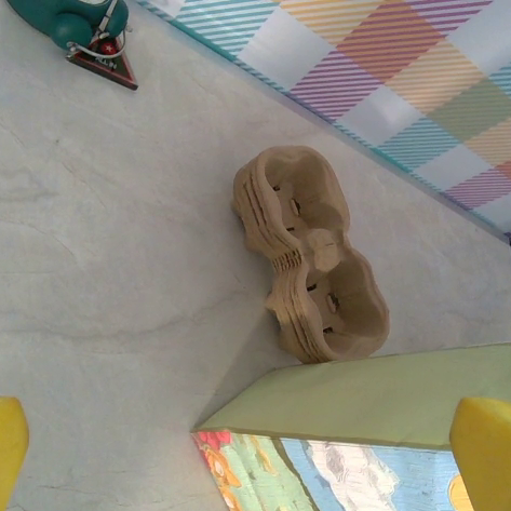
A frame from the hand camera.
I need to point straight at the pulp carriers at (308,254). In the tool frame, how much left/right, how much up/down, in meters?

right 0.067 meters, down 0.094 meters

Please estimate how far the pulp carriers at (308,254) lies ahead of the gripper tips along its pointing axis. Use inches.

11.3 inches

